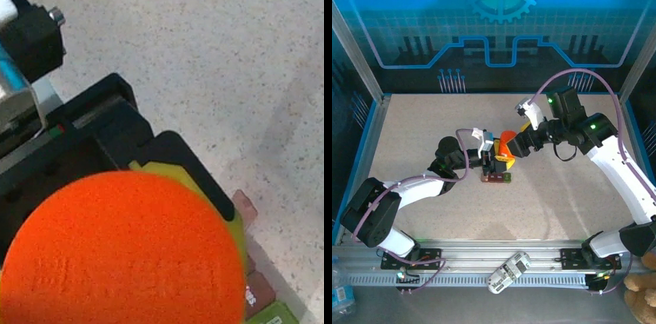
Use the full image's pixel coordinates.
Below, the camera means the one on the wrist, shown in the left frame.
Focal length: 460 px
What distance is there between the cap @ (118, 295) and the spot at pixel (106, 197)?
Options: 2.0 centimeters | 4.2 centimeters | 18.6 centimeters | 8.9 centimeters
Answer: 2.0 centimeters
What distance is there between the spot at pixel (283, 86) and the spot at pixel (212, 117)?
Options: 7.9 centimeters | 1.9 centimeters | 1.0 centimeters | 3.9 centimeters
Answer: 7.9 centimeters
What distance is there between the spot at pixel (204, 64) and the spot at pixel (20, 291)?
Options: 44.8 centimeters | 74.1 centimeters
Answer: 44.8 centimeters
